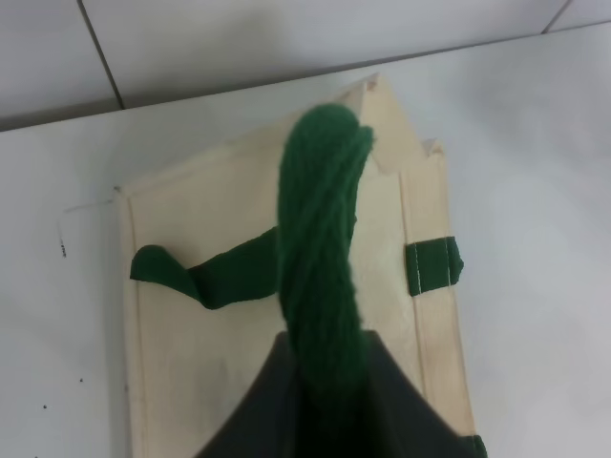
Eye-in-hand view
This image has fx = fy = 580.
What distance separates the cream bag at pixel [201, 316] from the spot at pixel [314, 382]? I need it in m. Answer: ~0.34 metres.
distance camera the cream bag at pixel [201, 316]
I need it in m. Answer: ~0.42 metres.
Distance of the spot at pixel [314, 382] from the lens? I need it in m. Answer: ~0.09 metres.
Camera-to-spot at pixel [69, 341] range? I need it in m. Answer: ~0.42 metres.
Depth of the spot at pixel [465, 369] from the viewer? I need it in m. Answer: ~0.42 metres.
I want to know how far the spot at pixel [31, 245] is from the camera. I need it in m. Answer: ~0.44 metres.
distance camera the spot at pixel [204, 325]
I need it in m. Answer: ~0.42 metres.
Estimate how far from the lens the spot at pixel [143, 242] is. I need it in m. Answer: ~0.44 metres.
